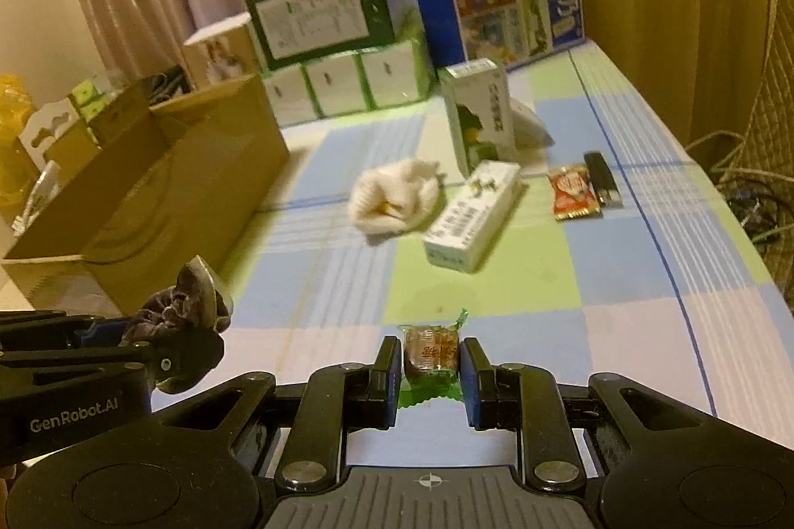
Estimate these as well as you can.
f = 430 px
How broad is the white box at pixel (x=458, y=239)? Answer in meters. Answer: 0.048 m
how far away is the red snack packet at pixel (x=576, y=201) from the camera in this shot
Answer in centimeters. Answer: 37.1 cm
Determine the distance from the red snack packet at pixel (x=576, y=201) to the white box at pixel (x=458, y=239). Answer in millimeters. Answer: 118 mm
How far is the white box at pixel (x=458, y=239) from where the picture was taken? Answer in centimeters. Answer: 34.0 cm
